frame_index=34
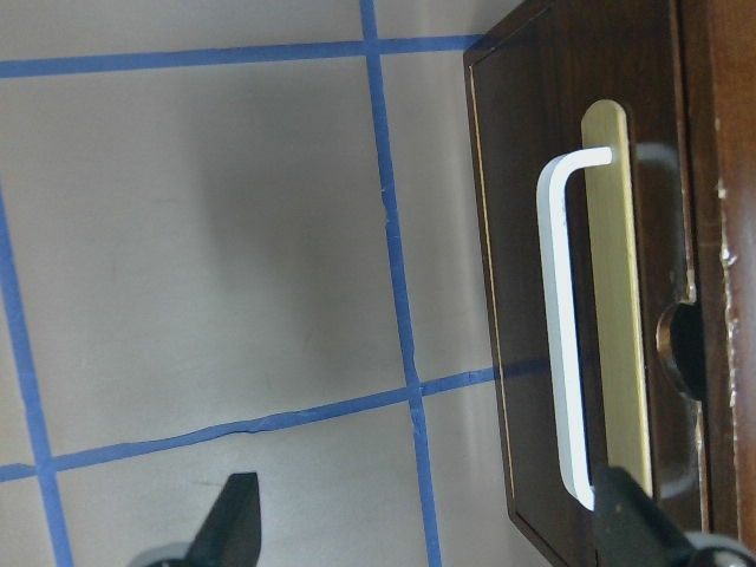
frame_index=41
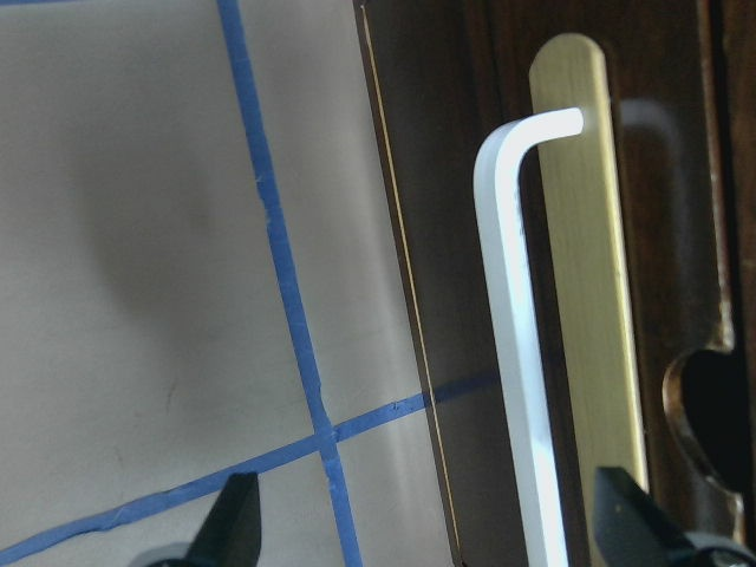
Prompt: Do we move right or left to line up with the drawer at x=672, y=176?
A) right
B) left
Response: A

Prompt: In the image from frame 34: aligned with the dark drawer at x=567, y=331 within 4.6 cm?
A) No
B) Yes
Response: A

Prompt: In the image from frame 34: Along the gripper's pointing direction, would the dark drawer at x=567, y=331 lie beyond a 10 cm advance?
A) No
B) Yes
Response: A

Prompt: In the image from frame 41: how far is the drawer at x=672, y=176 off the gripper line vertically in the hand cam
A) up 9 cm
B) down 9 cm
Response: A

